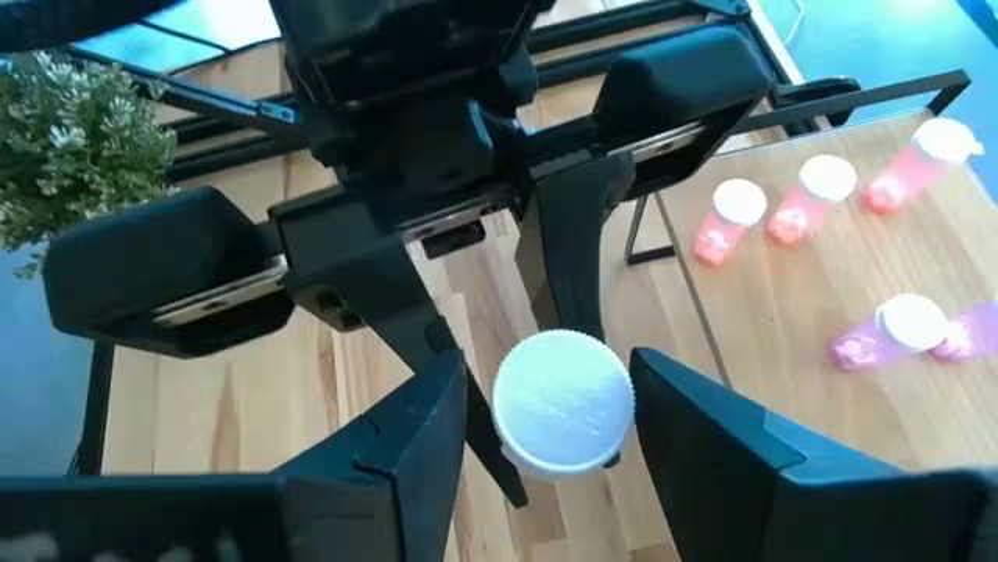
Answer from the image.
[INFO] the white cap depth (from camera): 3.7 in
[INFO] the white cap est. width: 1.0 in
